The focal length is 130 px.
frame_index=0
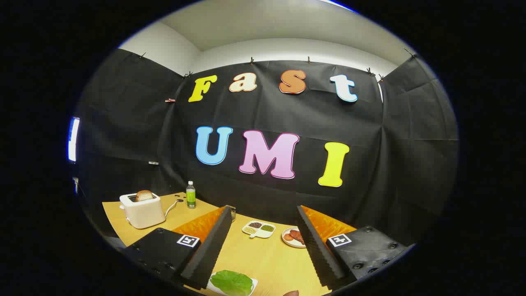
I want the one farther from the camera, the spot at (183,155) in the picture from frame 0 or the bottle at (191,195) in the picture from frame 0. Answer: My answer is the spot at (183,155) in the picture from frame 0.
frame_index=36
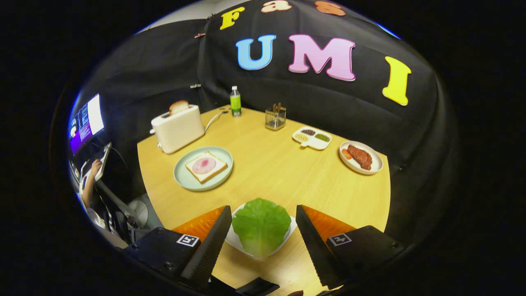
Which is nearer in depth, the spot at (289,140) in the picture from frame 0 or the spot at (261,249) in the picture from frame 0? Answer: The closer one is the spot at (261,249) in the picture from frame 0.
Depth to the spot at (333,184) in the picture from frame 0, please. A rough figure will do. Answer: About 73cm.
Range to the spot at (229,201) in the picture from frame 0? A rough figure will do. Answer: I'd estimate 87cm.
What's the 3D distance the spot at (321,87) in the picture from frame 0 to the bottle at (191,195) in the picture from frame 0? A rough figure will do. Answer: Just about 122cm.
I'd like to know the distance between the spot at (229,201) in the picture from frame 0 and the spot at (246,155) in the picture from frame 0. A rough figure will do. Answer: I get 40cm.
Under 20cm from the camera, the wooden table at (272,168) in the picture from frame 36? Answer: No.
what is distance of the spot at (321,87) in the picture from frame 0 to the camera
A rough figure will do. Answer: The camera is 80cm from the spot at (321,87) in the picture from frame 0.
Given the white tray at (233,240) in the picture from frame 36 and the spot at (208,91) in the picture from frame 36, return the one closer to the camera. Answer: That would be the white tray at (233,240) in the picture from frame 36.
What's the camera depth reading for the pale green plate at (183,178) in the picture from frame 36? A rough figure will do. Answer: It's roughly 35cm from the lens.
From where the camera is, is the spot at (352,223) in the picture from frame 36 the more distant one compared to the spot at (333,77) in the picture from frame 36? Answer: No.
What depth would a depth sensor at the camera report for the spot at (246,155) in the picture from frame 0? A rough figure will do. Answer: Depth: 86cm.
